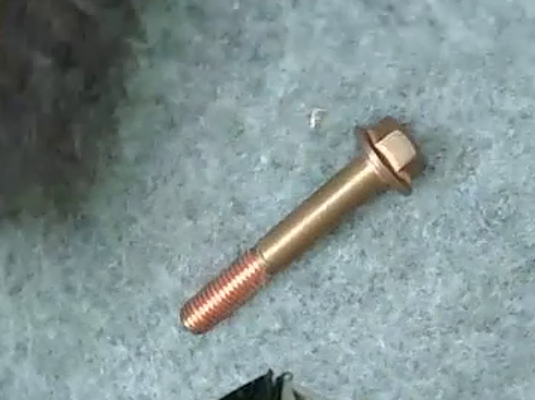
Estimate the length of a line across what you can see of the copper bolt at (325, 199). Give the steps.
True size ≈ 6.6 cm
Edges: (203, 285), (412, 139)
Size in pixels = √((412 - 203)² + (285 - 139)²) = 255 px
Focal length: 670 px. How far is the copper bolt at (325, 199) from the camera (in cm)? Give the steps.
Distance from the camera = focal length · true size / size in pixels = 670 · 6.6 / 255 = 17.3 cm
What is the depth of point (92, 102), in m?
0.15
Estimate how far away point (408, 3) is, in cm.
15.2
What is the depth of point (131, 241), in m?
0.17
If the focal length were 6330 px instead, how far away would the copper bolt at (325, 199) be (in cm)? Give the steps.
Distance from the camera = focal length · true size / size in pixels = 6330 · 6.6 / 255 = 163.8 cm
